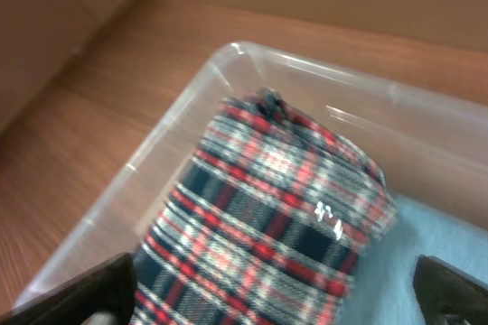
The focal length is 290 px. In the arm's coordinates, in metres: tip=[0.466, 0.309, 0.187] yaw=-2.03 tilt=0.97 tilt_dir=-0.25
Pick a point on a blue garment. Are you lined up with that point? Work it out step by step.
Blue garment: pixel (432, 231)
Spot straight below the gripper: (328, 295)
Error right in the image ~ 0.074 m
Error up in the image ~ 0.048 m
Image right, in the arm's axes = (cos(yaw), sin(yaw)) = (cos(-2.03), sin(-2.03)) = (-0.443, -0.896)
Image up, in the arm's axes = (-sin(yaw), cos(yaw)) = (0.896, -0.443)
Move = error right * image right + error up * image up = 0.074 * (-0.443, -0.896) + 0.048 * (0.896, -0.443) = (0.010, -0.088) m
Goal = tip + move = (0.466, 0.309) + (0.010, -0.088) = (0.476, 0.221) m
Length of the move = sqrt(0.010**2 + (-0.088)**2) = 0.089 m
Lined up (within 0.02 m)? 0.089 >= 0.02, so no
